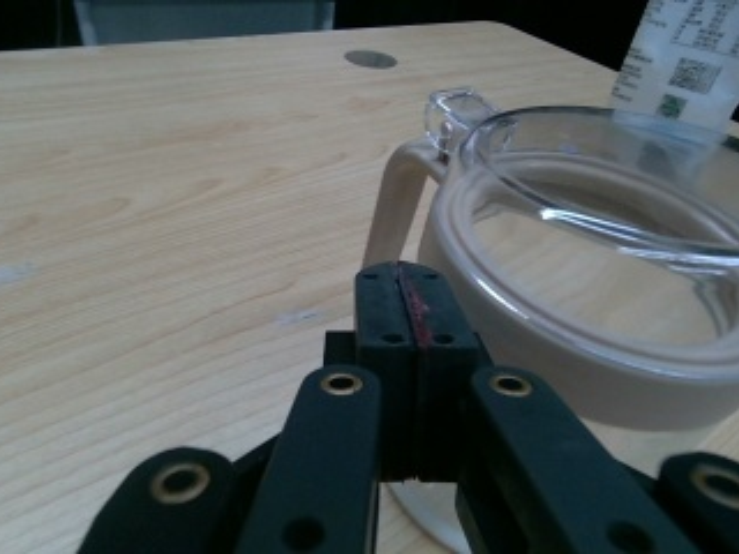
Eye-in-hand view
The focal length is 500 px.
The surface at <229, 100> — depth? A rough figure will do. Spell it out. Thirty-six centimetres.
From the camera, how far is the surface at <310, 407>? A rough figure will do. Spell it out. Seven centimetres.
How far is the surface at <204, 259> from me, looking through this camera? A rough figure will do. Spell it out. Twenty-three centimetres.
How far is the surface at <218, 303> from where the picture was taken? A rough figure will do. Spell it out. Twenty-one centimetres.
